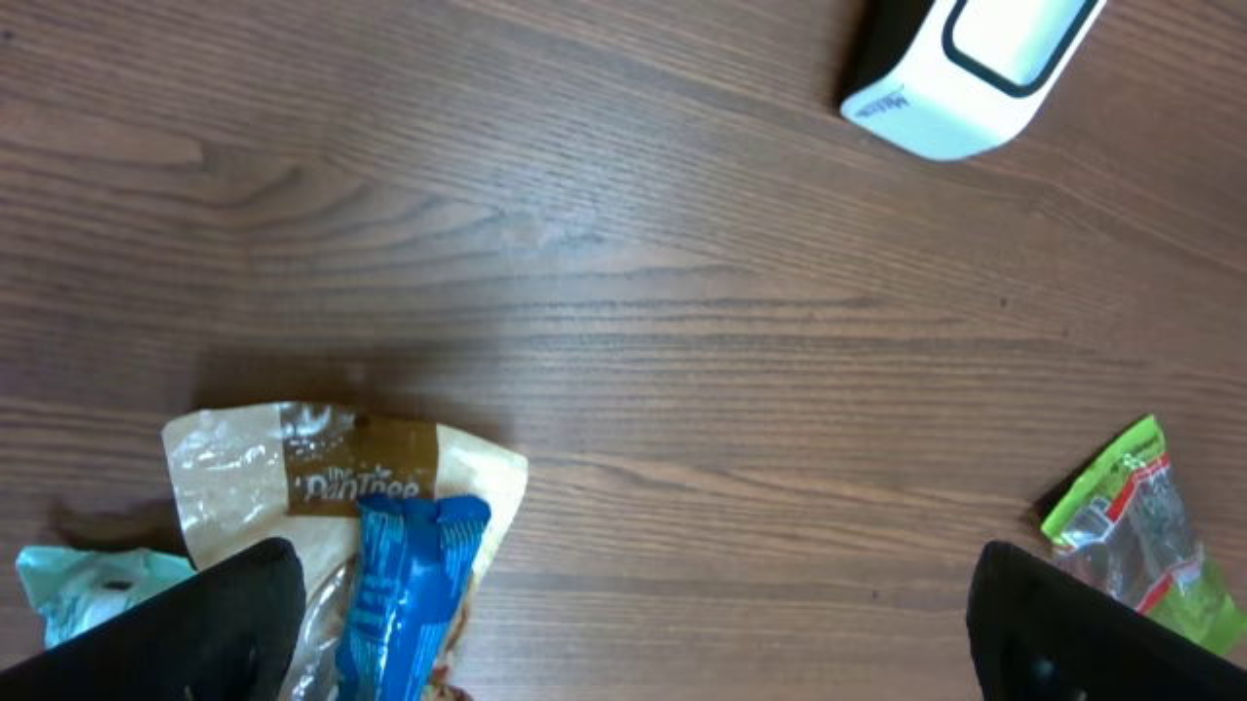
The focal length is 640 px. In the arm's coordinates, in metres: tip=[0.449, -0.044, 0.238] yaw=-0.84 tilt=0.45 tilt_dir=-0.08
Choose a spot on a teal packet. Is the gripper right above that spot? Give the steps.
Teal packet: at (84, 587)
Going straight down, the gripper lands at: (466, 347)
Offset right in the image ≈ -0.160 m
Offset up in the image ≈ -0.089 m
Image right, in the arm's axes = (cos(yaw), sin(yaw)) = (cos(-0.84), sin(-0.84)) = (0.667, -0.745)
Image up, in the arm's axes = (-sin(yaw), cos(yaw)) = (0.745, 0.667)
Move = offset right * image right + offset up * image up = -0.160 * (0.667, -0.745) + (-0.089) * (0.745, 0.667) = (-0.173, 0.060) m
New position = tip + move = (0.449, -0.044) + (-0.173, 0.060) = (0.276, 0.016) m
Distance to move = sqrt((-0.173)^2 + 0.060^2) = 0.183 m
Lined up (within 0.02 m)? 0.183 >= 0.02, so no
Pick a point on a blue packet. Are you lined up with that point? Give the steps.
Blue packet: at (421, 534)
Going straight down, the gripper lands at: (466, 347)
Offset right in the image ≈ -0.027 m
Offset up in the image ≈ -0.072 m
Image right, in the arm's axes = (cos(yaw), sin(yaw)) = (cos(-0.84), sin(-0.84)) = (0.667, -0.745)
Image up, in the arm's axes = (-sin(yaw), cos(yaw)) = (0.745, 0.667)
Move = offset right * image right + offset up * image up = -0.027 * (0.667, -0.745) + (-0.072) * (0.745, 0.667) = (-0.072, -0.028) m
New position = tip + move = (0.449, -0.044) + (-0.072, -0.028) = (0.377, -0.072) m
Distance to move = sqrt((-0.072)^2 + (-0.028)^2) = 0.077 m
Lined up (within 0.02 m)? 0.077 >= 0.02, so no
